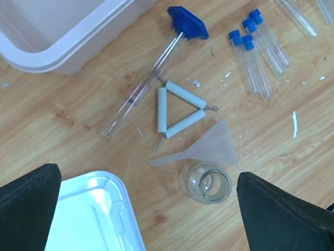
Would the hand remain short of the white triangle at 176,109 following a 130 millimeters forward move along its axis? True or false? true
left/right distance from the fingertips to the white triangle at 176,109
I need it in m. right by 0.032
